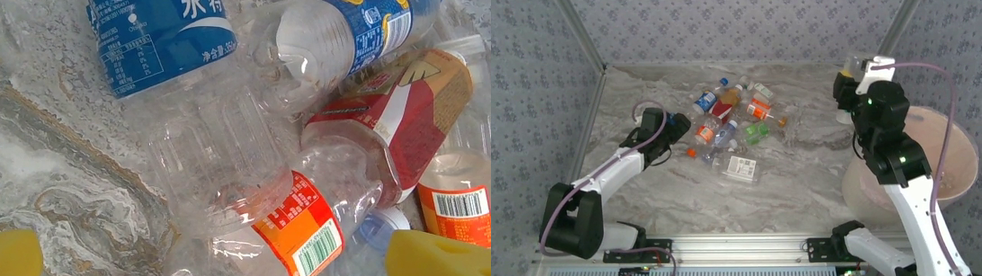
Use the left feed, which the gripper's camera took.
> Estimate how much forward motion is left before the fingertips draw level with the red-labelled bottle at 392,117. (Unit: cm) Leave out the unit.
12.2
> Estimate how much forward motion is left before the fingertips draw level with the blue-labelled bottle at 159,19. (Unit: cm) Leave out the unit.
6.8
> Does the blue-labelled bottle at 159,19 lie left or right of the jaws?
left
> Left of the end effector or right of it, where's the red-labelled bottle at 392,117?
right
